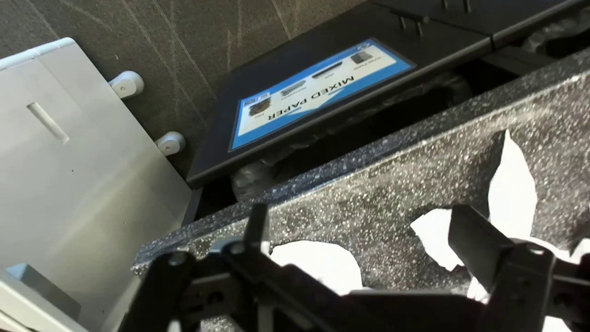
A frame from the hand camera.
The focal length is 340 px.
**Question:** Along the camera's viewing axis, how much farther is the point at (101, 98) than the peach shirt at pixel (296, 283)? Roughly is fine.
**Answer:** No peach shirt visible.

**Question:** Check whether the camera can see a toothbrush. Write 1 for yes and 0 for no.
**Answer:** 0

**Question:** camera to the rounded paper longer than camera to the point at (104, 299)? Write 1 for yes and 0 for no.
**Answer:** 0

